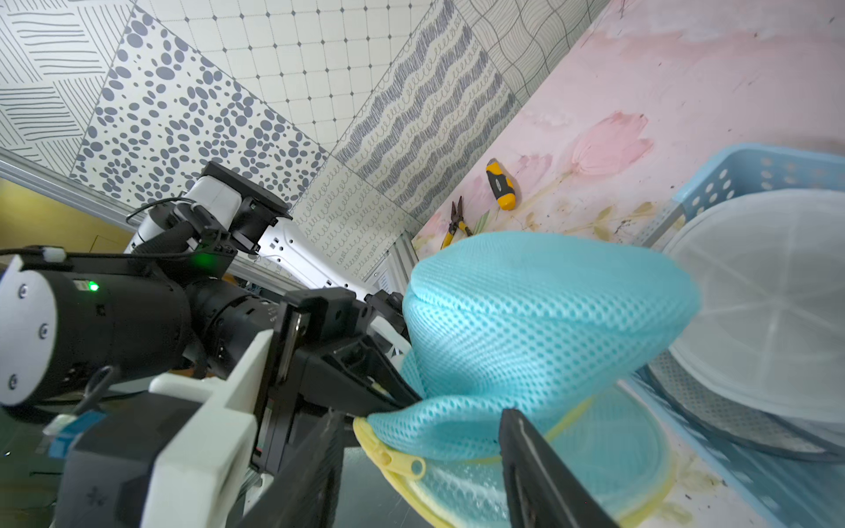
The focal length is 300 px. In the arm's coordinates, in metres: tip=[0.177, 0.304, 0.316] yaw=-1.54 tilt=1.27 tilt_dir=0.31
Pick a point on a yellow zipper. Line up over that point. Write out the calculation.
Yellow zipper: pixel (402, 461)
Where the gripper would land: (650, 492)
Error right in the image ≈ -0.042 m
Error up in the image ≈ -0.002 m
Image right, in the arm's axes = (cos(yaw), sin(yaw)) = (cos(-1.54), sin(-1.54)) = (0.031, -1.000)
Image up, in the arm's axes = (-sin(yaw), cos(yaw)) = (1.000, 0.031)
Move = error right × image right + error up × image up = -0.042 × (0.031, -1.000) + (-0.002) × (1.000, 0.031) = (-0.003, 0.042) m
Target = tip + move = (0.177, 0.304) + (-0.003, 0.042) = (0.174, 0.346) m
Distance to move = √((-0.003)² + 0.042²) = 0.042 m
Lined up before the move (within 0.02 m)? 0.042 ≥ 0.02, so no
